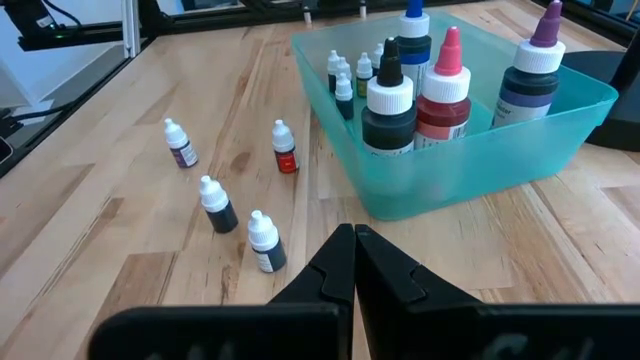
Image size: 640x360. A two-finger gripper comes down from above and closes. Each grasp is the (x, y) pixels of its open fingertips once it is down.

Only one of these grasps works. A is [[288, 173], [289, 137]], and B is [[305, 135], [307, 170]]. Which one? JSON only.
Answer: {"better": "A", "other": "slips"}

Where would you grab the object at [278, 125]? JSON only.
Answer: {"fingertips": [[262, 156], [310, 151]]}

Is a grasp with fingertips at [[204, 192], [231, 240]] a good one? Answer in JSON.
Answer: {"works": true}

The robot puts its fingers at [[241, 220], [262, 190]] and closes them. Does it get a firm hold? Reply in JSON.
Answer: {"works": false, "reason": "misses"}

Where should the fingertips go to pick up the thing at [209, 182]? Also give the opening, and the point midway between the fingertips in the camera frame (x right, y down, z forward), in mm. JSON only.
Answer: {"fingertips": [[195, 223], [245, 201]], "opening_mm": 39, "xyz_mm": [-77, 22, 240]}

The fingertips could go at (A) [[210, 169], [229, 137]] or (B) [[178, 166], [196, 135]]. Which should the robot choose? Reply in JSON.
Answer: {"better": "B", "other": "misses"}

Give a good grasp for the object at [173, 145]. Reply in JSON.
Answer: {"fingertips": [[162, 148], [204, 153]]}

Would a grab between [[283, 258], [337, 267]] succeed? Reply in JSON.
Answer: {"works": false, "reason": "misses"}

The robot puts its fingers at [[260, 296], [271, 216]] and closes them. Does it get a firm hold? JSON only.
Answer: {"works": true}

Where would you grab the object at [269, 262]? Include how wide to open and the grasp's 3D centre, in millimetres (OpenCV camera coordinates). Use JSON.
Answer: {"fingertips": [[239, 263], [297, 241]], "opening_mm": 40, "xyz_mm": [-37, 46, 212]}

